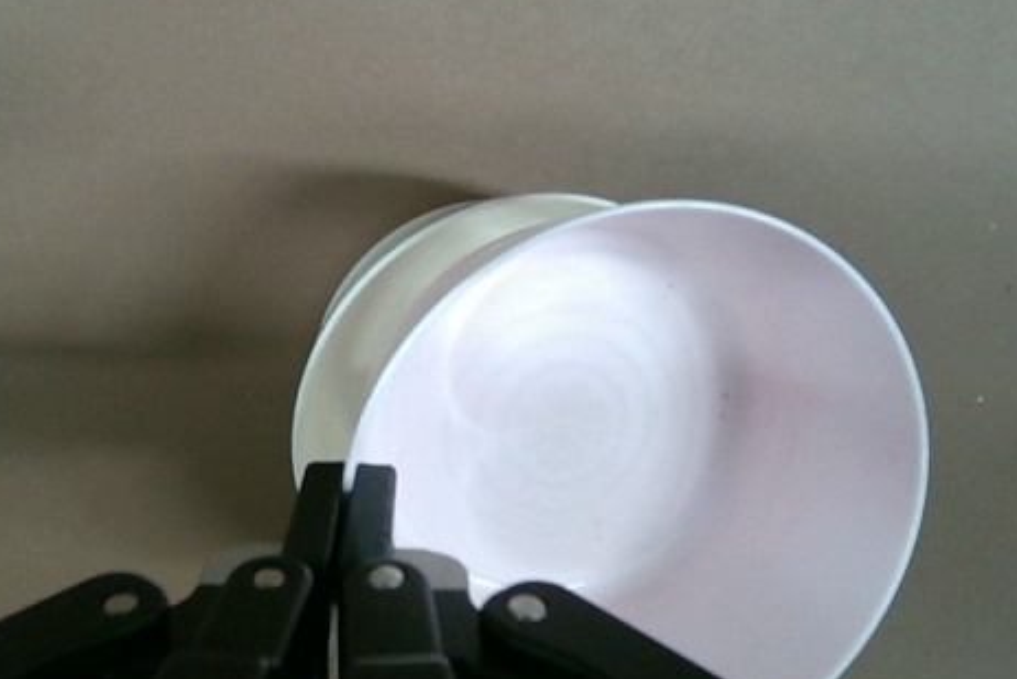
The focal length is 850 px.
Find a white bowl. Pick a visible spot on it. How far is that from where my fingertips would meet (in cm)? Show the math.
Where the fingertips would meet: pixel (348, 549), depth ≈ 16.4 cm
White bowl: pixel (651, 405), depth ≈ 20.0 cm
Forward = object depth - fingertip depth = 20.0 - 16.4 = 3.6 cm
Right of the fingertips ≈ 6.9 cm
Down from the fingertips ≈ -2.0 cm
Distance = √(forward² + right² + down²) = √(3.6² + 6.9² + (-2.0)²) = 8.0 cm
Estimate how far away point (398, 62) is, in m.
0.227
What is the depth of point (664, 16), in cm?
23.9
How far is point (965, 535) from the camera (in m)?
0.301
